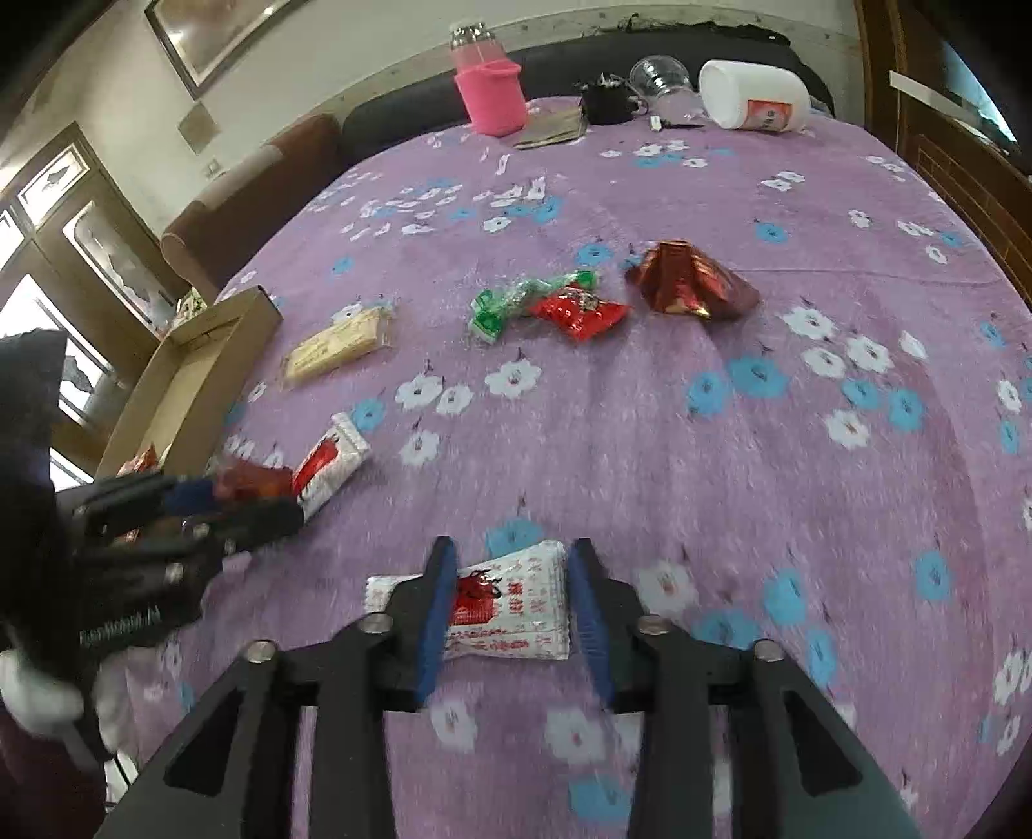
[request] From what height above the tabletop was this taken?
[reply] The camera is 5.2 inches above the tabletop.
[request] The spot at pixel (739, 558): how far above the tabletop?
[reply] The spot at pixel (739, 558) is 0.0 inches above the tabletop.
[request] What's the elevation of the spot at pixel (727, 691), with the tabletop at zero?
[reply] Measured up from the tabletop, the spot at pixel (727, 691) is at 1.7 inches.
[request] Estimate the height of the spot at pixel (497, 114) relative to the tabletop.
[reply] Measured up from the tabletop, the spot at pixel (497, 114) is at 1.3 inches.
